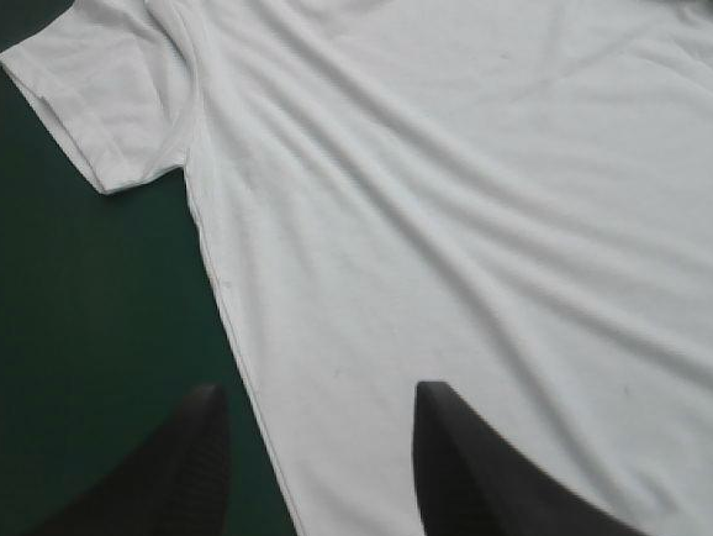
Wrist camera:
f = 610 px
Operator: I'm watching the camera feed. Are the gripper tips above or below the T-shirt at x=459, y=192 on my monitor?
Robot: below
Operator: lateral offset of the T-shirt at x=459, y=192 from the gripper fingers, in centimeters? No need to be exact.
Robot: right 9
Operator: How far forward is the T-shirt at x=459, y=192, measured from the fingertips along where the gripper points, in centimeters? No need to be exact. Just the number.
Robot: 28
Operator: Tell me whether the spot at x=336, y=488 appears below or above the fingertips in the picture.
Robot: below
